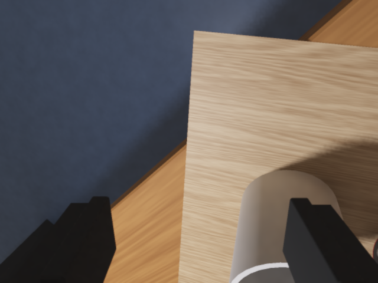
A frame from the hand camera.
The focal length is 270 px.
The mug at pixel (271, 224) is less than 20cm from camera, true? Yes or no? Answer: Yes
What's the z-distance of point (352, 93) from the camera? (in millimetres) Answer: Approx. 168mm
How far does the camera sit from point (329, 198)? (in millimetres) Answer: Approx. 184mm
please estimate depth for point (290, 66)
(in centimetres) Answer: Approx. 17.0cm
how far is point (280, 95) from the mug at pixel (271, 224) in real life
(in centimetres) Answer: Approx. 8.4cm
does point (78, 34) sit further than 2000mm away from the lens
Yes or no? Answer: No
